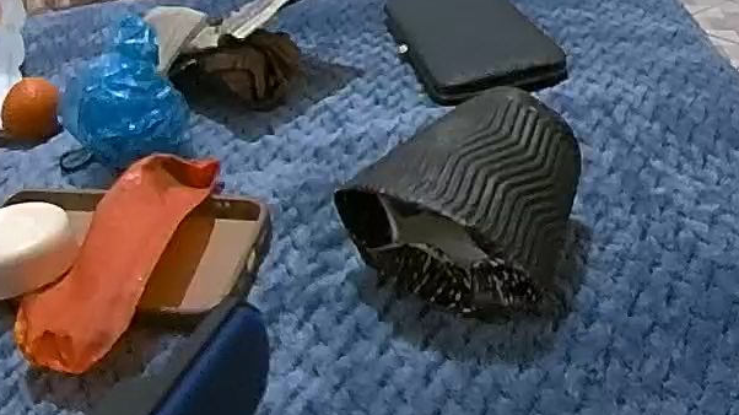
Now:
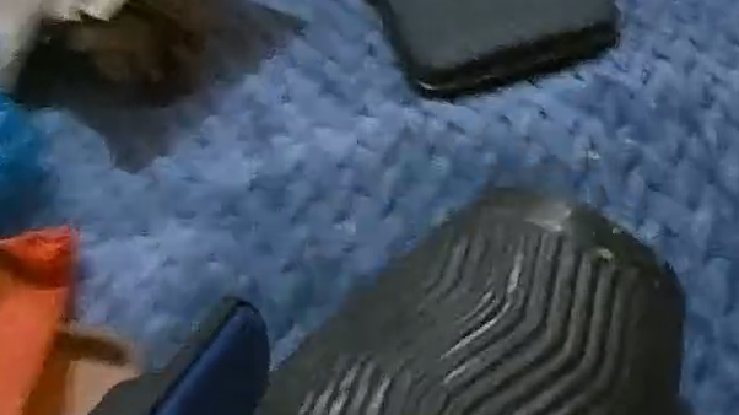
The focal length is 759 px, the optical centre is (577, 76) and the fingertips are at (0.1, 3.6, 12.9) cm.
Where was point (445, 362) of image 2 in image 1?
[458, 145]
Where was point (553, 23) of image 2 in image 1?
[523, 63]
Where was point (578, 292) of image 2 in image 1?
[523, 124]
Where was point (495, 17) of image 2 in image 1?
[486, 60]
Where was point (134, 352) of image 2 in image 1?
[263, 207]
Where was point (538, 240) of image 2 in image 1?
[508, 104]
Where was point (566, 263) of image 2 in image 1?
[522, 113]
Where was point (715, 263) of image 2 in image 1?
[614, 174]
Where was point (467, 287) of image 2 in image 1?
[471, 121]
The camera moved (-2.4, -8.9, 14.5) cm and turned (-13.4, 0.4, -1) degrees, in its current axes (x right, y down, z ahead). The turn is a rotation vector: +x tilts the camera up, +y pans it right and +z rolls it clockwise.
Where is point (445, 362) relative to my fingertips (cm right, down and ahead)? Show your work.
Match in image 1: (458, 145)
Lens distortion: noticeable, but triangulation still works here
With the camera's turn undone = (458, 145) rotated by (13.4, -0.4, 1) degrees = (452, -36)
Parallax in y = -36 - 362 = -398 px
Pixels from centre = -36 - 76 = -112 px
Depth = (focal length · move down - pixels from centre · move ahead) / parallax = (759 · (-8.9) - (-112) · 14.5) / (-398) = (-6755.1 - (-1624)) / (-398) = -5131.1 / (-398) = 12.9 cm
Right of the camera ≈ -2.4 cm
Down from the camera ≈ 5.2 cm
From the fingertips = (right, down, depth) - fingertips = (-2.4, 5.2, 12.9) - (0.1, 3.6, 12.9) = (-2.5, 1.6, 0.0) cm
If I closed now, would that point be between the fingertips? maybe
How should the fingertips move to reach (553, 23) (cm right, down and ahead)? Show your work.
Match in image 1: (523, 63)
Lens distortion: small
With the camera's turn undone = (523, 63) rotated by (13.4, -0.4, 1) degrees = (518, -120)
Parallax in y = -120 - 23 = -143 px
Pixels from centre = -120 - 76 = -196 px
Depth = (focal length · move down - pixels from centre · move ahead) / parallax = (759 · (-8.9) - (-196) · 14.5) / (-143) = (-6755.1 - (-2842)) / (-143) = -3913.1 / (-143) = 27.4 cm
Right of the camera = (x - centre x) · depth / focal length = (553 - 577) · 27.4 / 759 = -0.9 cm
Down from the camera = (y - centre y) · depth / focal length = (23 - 76) · 27.4 / 759 = -1.9 cm
From the fingertips = (right, down, depth) - fingertips = (-0.9, -1.9, 27.4) - (0.1, 3.6, 12.9) = (-1.0, -5.5, 14.5) cm
If I closed now, would that point be between the fingertips? no
